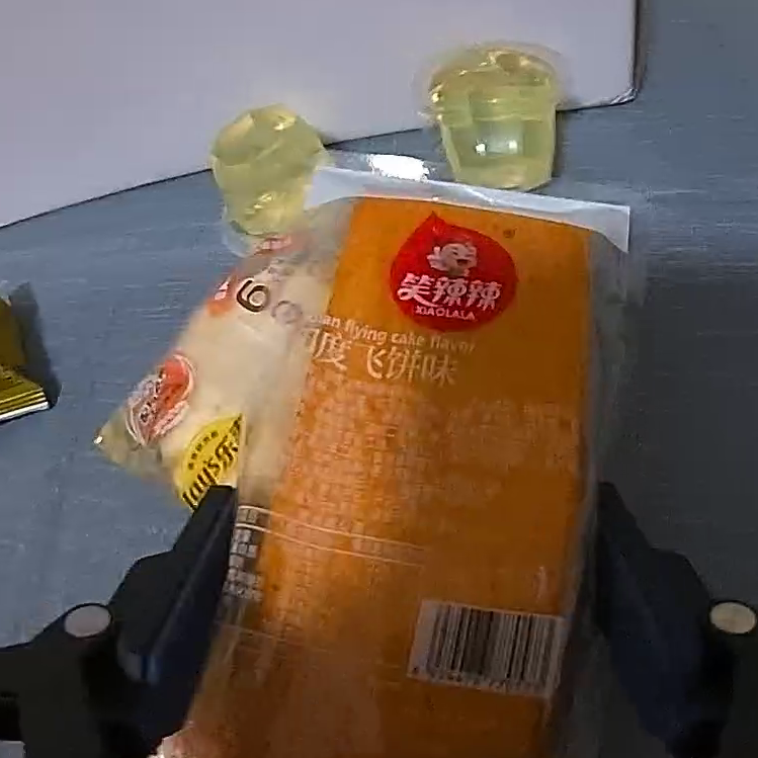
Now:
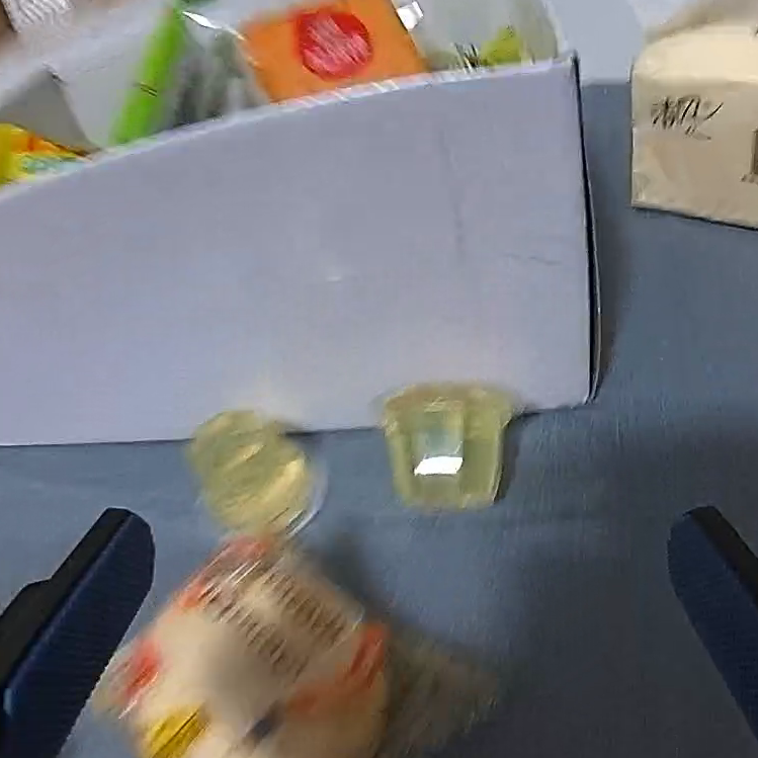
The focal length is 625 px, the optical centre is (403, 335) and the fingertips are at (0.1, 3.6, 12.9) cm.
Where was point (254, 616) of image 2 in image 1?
[296, 310]
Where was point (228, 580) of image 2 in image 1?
[263, 275]
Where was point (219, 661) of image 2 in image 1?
[259, 362]
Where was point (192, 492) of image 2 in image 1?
[214, 213]
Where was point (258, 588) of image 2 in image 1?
[299, 280]
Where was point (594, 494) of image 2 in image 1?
[650, 180]
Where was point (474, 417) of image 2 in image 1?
[527, 85]
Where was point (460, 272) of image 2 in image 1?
out of view
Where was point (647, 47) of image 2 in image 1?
out of view
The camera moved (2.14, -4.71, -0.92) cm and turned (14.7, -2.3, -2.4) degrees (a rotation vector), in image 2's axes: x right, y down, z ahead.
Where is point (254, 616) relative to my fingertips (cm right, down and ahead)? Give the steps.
In image 1: (296, 310)
Lens distortion: too large to triangulate
Estimated depth: about 15.3 cm
Right of the camera: about -4.0 cm
Down from the camera: about 7.6 cm
Offset = (right, down, depth) - fingertips = (-4.0, 7.6, 15.3) - (0.1, 3.6, 12.9) = (-4.1, 4.0, 2.4) cm
Between the fingers? no
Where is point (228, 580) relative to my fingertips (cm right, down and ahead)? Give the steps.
In image 1: (263, 275)
Lens distortion: too large to triangulate
Estimated depth: about 16.5 cm
Right of the camera: about -5.1 cm
Down from the camera: about 7.1 cm
Offset = (right, down, depth) - fingertips = (-5.1, 7.1, 16.5) - (0.1, 3.6, 12.9) = (-5.2, 3.5, 3.6) cm
Between the fingers? no
